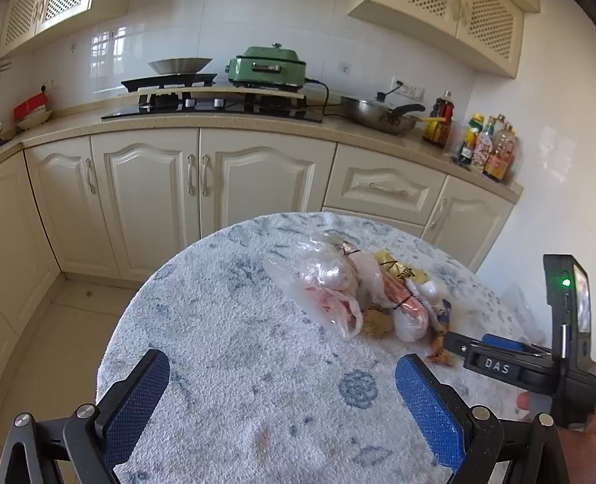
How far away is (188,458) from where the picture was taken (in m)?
0.136

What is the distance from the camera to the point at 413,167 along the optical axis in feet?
2.586

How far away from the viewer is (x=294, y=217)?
43.4 centimetres

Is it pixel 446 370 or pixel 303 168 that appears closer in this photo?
pixel 446 370

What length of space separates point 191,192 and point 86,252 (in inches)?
23.80

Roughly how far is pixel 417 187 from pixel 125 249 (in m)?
1.092

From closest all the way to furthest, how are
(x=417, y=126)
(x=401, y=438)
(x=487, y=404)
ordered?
1. (x=401, y=438)
2. (x=487, y=404)
3. (x=417, y=126)

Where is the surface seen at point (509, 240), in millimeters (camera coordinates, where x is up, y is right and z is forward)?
(41, 880, 882)

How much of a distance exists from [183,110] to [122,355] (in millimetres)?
766

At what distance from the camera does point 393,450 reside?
165 mm

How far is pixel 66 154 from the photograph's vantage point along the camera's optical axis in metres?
0.657

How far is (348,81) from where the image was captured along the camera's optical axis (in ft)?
3.601

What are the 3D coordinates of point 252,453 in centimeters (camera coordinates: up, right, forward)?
(-15.2, -3.1, 15.2)

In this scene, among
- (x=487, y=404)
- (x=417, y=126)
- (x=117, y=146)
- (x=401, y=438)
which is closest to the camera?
(x=401, y=438)

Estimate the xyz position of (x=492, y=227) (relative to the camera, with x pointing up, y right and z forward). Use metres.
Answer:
(0.090, 0.813, 0.922)

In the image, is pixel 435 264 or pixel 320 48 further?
pixel 320 48

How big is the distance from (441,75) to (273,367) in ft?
4.878

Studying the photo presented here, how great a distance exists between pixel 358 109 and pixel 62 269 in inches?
57.62

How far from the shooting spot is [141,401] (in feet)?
0.235

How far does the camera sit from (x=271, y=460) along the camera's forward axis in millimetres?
150

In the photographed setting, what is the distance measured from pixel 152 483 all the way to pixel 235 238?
1.005 ft

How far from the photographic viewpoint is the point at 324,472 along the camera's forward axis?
0.480 feet

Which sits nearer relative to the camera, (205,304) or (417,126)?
(205,304)
